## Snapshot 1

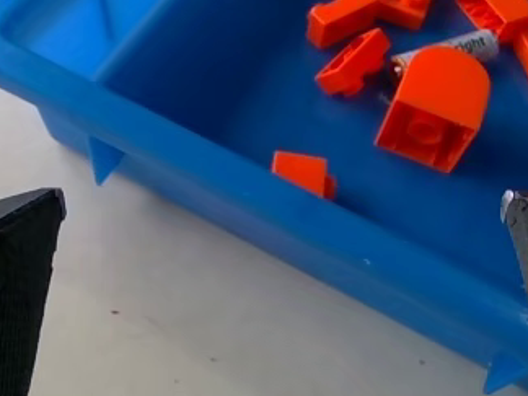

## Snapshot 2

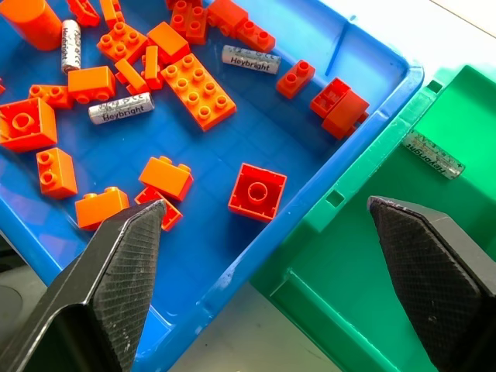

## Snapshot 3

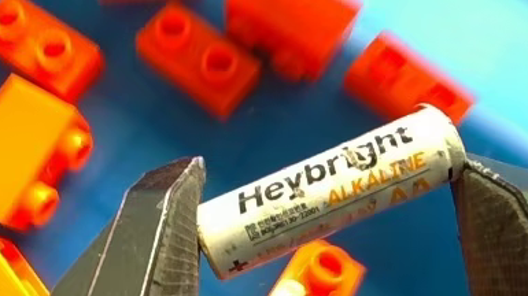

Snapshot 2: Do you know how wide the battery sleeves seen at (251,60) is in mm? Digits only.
14
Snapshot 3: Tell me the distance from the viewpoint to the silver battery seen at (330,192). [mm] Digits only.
93
